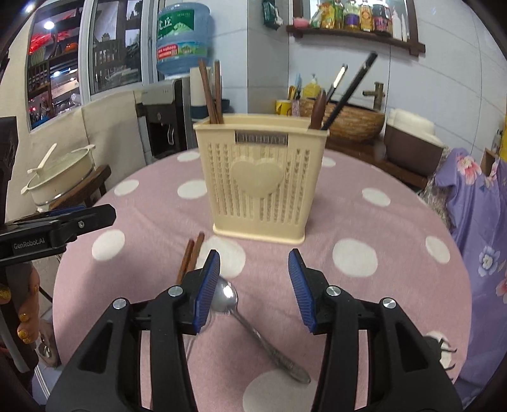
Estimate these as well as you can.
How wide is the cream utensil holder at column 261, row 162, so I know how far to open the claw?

129 mm

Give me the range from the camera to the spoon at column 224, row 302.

Looks like 187 mm.

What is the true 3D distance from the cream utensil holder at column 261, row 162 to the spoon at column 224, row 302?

My estimate is 152 mm.

